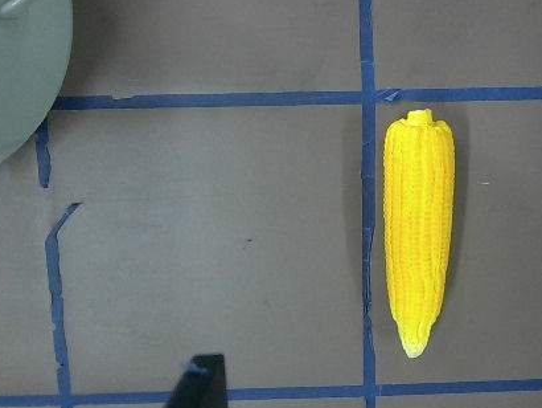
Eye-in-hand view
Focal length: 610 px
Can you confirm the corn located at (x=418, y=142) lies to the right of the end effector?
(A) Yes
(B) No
A
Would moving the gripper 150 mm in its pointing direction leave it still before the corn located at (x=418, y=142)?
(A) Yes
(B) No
A
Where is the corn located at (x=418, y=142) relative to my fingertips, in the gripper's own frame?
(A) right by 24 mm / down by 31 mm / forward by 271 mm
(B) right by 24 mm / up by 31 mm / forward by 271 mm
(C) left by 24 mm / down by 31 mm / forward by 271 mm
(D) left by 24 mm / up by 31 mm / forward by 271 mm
B
